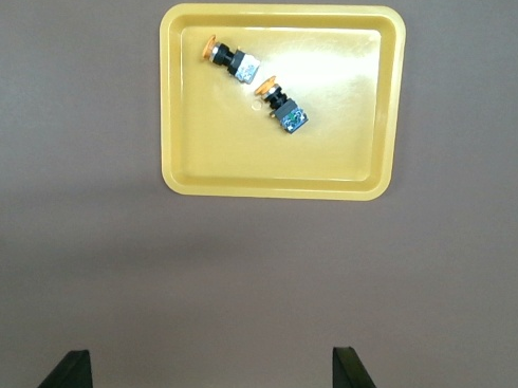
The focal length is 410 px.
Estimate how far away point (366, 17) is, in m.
0.55
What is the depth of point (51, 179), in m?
0.64
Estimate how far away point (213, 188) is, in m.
0.61
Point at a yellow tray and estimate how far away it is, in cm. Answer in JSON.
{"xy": [334, 57], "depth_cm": 58.1}
